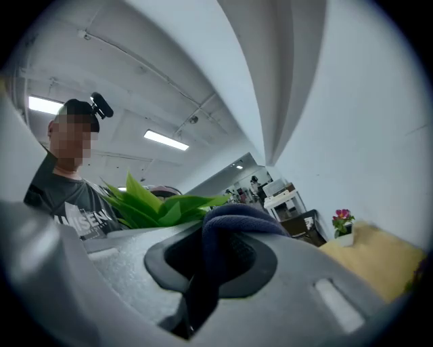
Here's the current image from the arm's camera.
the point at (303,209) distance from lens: 1.24 metres
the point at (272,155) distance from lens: 1.63 metres
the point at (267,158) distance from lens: 1.72 metres
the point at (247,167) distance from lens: 4.71 metres
